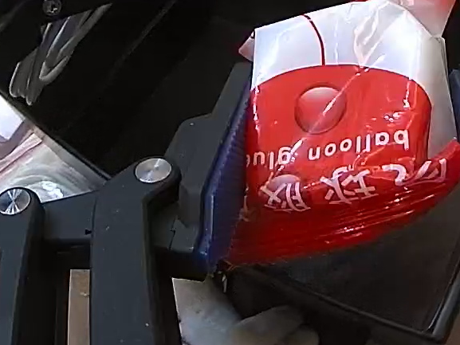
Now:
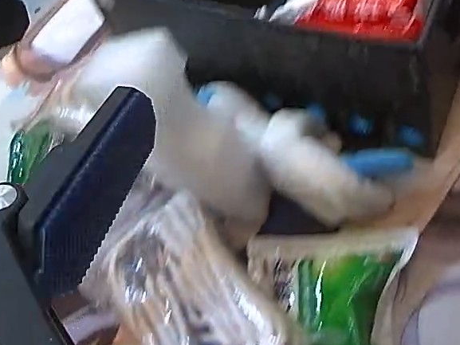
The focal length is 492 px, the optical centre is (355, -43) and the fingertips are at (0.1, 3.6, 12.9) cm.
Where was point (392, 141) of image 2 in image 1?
[383, 341]
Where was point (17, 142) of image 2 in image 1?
out of view
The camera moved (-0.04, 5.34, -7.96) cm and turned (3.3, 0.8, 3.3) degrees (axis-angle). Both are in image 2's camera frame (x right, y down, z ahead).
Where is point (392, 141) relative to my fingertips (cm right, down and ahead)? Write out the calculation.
In image 1: (383, 341)
Lens distortion: too large to triangulate
Estimated depth ≈ 19.3 cm
Right of the camera ≈ 1.5 cm
Down from the camera ≈ 7.6 cm
From the fingertips = (right, down, depth) − fingertips = (1.5, 7.6, 19.3) − (0.1, 3.6, 12.9) = (1.4, 4.0, 6.4) cm
Between the fingers? no
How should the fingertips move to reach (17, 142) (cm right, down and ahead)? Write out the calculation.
In image 1: out of view, so can't triangulate
Estimated depth ≈ 21.3 cm
Right of the camera ≈ -19.1 cm
Down from the camera ≈ 10.4 cm
From the fingertips = (right, down, depth) − fingertips = (-19.1, 10.4, 21.3) − (0.1, 3.6, 12.9) = (-19.2, 6.8, 8.4) cm
Between the fingers? no
